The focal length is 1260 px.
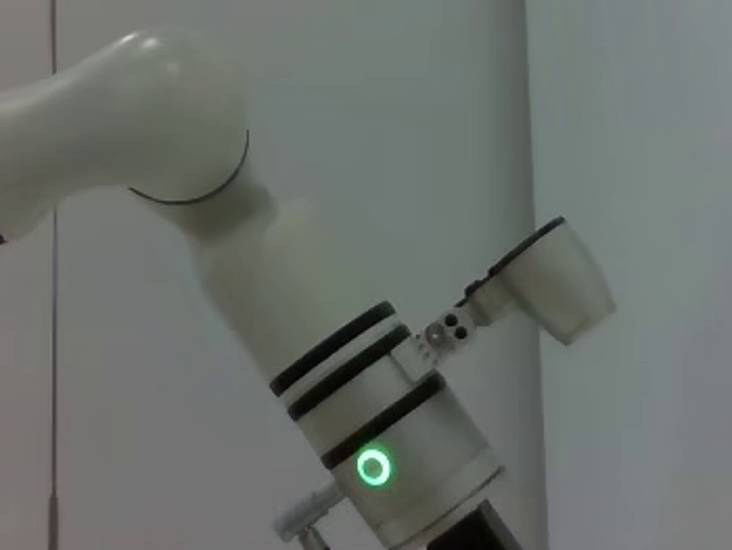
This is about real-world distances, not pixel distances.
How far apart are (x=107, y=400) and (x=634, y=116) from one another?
1.363 feet

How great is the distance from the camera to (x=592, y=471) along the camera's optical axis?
88.6cm

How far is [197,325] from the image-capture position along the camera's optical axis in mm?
931

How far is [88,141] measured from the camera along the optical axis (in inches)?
17.71

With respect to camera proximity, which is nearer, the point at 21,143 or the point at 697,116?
the point at 21,143

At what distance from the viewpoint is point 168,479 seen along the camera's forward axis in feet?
3.00

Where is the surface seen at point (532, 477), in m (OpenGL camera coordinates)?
(0.129, -0.157, -0.983)

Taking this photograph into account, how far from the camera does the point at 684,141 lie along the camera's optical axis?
778 millimetres

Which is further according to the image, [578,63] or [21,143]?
[578,63]

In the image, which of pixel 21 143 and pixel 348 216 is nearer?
pixel 21 143

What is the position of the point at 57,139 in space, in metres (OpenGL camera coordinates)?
(-0.108, 0.048, -0.450)

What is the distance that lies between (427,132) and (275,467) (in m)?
0.28

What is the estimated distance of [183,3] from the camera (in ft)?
3.12

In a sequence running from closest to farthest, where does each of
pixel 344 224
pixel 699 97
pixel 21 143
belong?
pixel 21 143 → pixel 699 97 → pixel 344 224

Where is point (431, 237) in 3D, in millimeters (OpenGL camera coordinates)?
(51, 29, -986)

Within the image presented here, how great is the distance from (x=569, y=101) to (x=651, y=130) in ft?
0.36

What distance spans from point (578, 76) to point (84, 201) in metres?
0.36

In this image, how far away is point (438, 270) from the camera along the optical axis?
0.98 meters

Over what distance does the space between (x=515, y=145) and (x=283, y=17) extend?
0.21 meters

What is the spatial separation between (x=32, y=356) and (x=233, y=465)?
0.16m

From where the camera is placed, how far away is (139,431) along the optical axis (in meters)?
0.91

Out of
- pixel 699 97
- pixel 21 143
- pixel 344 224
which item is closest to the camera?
pixel 21 143

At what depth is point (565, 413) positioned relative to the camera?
0.92 meters
